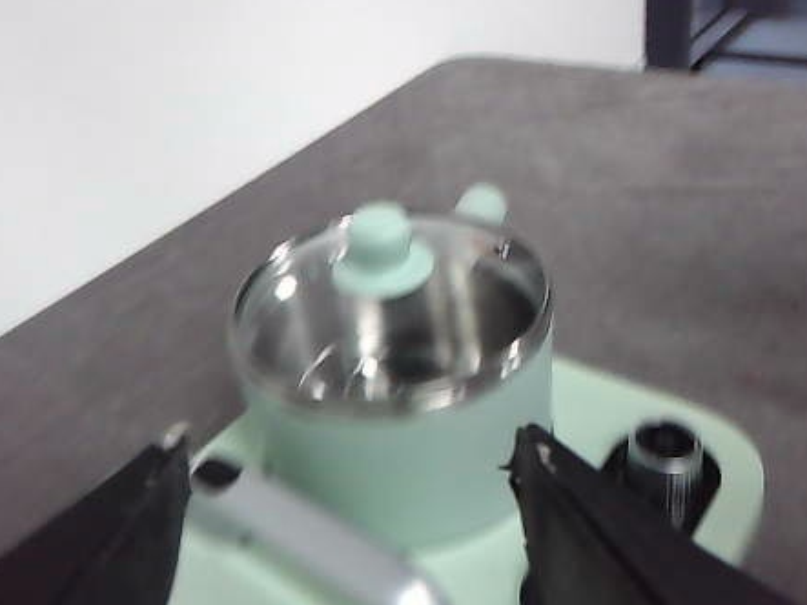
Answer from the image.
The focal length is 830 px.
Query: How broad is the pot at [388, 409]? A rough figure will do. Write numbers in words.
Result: Fifteen centimetres.
